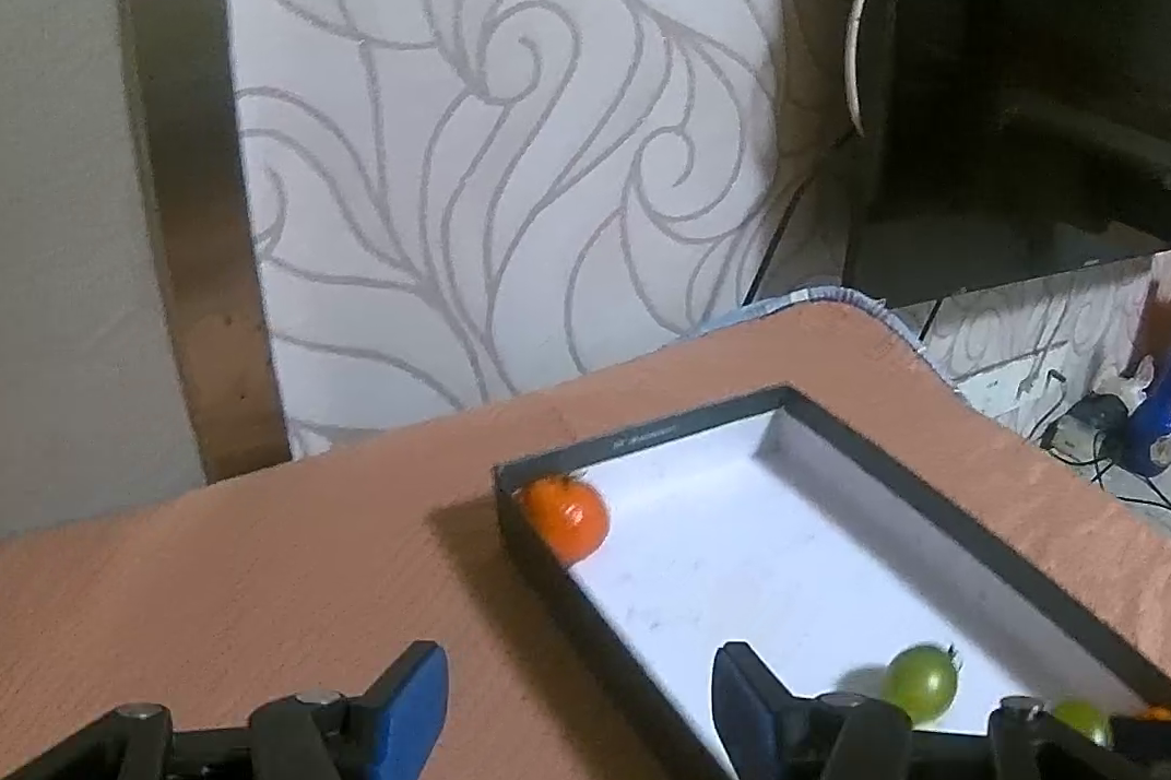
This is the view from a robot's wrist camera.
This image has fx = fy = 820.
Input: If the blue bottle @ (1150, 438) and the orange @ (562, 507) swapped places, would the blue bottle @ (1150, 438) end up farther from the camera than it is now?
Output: no
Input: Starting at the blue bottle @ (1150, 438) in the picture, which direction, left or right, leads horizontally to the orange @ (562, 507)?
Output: left
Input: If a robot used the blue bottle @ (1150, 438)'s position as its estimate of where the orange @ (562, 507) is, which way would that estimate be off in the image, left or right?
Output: right
